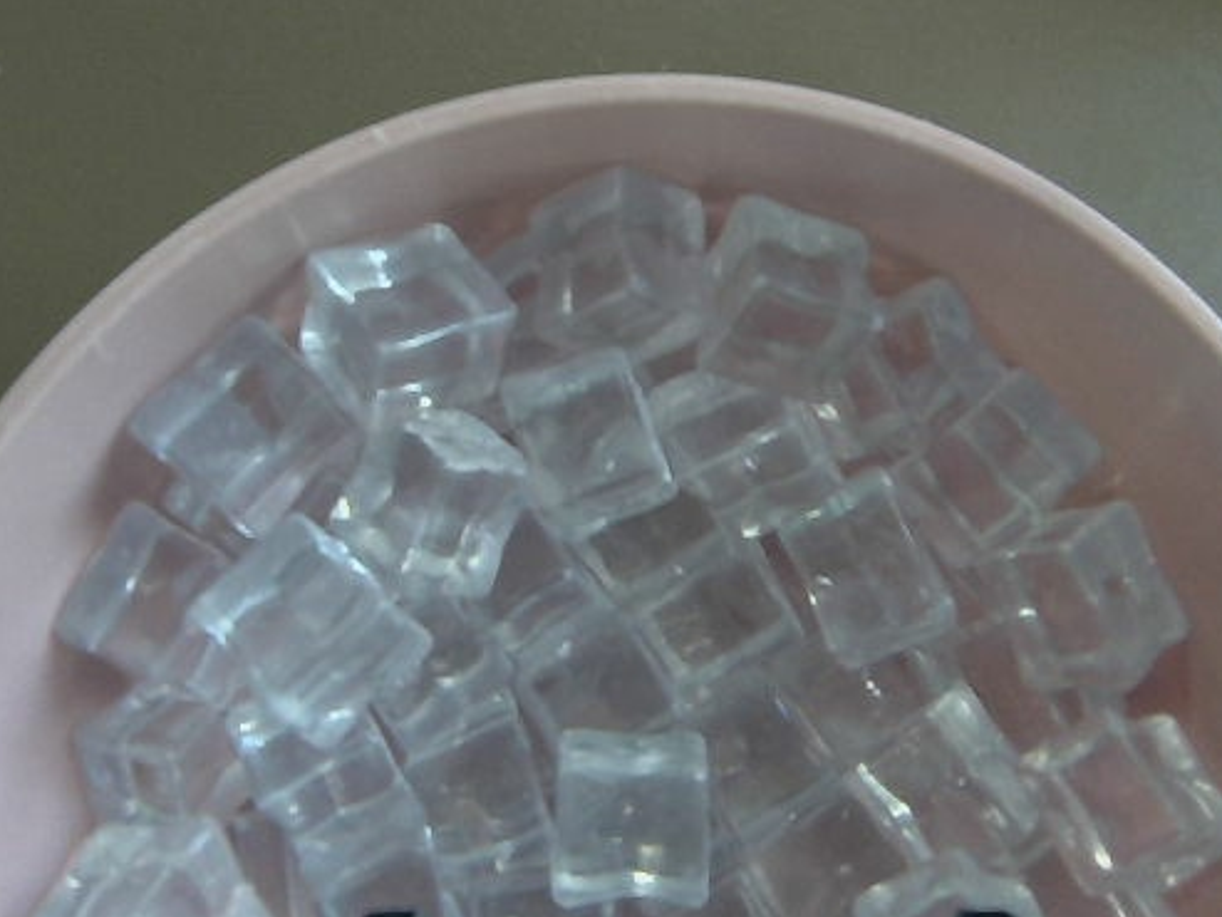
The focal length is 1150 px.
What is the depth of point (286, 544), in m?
0.166
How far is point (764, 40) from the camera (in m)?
0.247
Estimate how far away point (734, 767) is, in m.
0.184
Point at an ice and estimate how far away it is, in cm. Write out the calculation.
Position in the image: (628, 791)
Opposite edges: (557, 817), (708, 820)
Size in the image = sqrt((708 - 557)^2 + (820 - 817)^2) = 151 px
Actual size ≈ 2.4 cm
Distance = focal length * actual size / size in the image = 1150 * 2.4 / 151 = 18.3 cm
